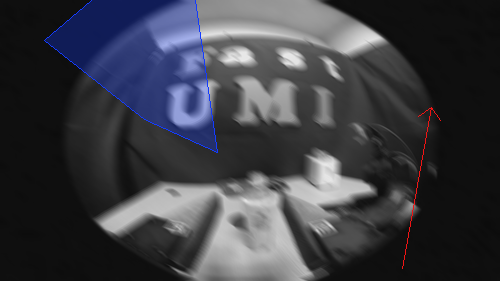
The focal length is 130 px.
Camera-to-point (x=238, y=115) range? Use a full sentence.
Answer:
Point (x=238, y=115) appears at a camera distance of 59 centimeters.
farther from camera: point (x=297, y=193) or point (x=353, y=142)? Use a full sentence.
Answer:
From the camera's viewpoint, the farther of point (x=297, y=193) and point (x=353, y=142) is point (x=353, y=142).
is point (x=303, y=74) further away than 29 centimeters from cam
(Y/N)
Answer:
Y
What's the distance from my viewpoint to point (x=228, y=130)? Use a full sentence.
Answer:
Measured from the camera, point (x=228, y=130) is 59 centimeters away.
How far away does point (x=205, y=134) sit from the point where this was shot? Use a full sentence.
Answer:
From the viewpoint of this photo, point (x=205, y=134) is 59 centimeters away.
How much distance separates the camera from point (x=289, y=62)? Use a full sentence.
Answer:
The range from the camera to point (x=289, y=62) is 64 centimeters.
